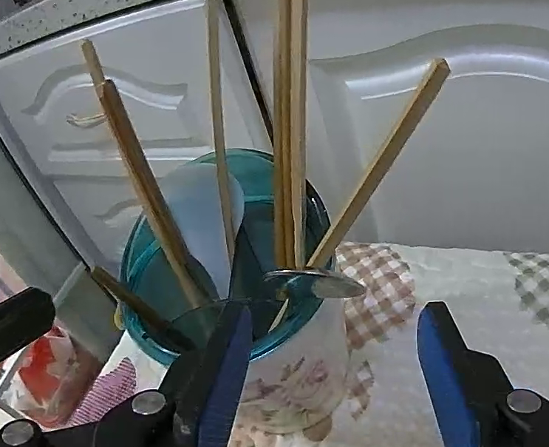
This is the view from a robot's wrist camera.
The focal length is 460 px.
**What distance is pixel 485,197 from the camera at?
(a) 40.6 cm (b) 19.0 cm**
a

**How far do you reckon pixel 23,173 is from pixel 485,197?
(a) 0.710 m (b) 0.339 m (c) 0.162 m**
a

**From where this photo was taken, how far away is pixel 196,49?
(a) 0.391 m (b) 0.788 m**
a

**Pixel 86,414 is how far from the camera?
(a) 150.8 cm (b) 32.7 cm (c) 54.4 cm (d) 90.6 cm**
b

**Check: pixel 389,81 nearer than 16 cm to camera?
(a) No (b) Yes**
a

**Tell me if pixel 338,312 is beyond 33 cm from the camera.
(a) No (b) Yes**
a

